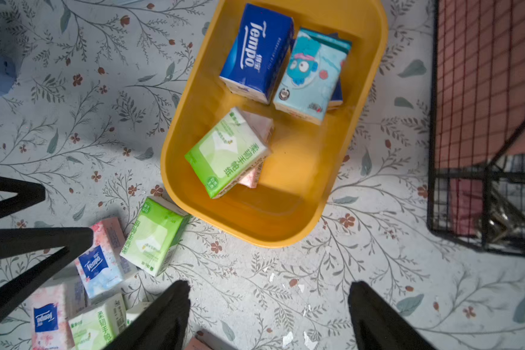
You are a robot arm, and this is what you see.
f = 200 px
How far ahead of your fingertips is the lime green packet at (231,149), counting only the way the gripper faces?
~12.3cm

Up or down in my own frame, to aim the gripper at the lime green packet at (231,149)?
Up

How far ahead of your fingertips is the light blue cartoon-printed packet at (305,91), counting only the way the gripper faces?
~14.3cm

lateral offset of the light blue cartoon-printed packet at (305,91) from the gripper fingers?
3.0cm right

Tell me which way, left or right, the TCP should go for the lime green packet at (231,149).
Left

